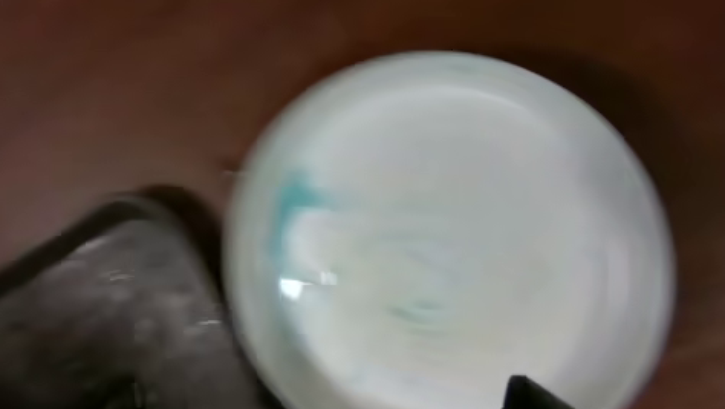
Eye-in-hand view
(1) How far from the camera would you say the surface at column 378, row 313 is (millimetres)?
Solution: I'd estimate 249 mm.
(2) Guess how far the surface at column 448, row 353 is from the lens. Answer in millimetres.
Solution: About 242 mm.
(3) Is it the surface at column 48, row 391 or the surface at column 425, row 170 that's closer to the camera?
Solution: The surface at column 425, row 170 is nearer.
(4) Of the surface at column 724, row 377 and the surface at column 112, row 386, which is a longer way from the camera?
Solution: The farther one is the surface at column 112, row 386.
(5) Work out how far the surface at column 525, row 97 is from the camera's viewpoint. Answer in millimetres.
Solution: The camera is 220 mm from the surface at column 525, row 97.
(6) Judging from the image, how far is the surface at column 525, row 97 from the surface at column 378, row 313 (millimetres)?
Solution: Roughly 122 mm.
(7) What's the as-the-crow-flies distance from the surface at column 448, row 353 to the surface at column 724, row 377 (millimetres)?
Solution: The distance is about 113 mm.
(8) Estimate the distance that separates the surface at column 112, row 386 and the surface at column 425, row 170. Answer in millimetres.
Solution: My estimate is 229 mm.
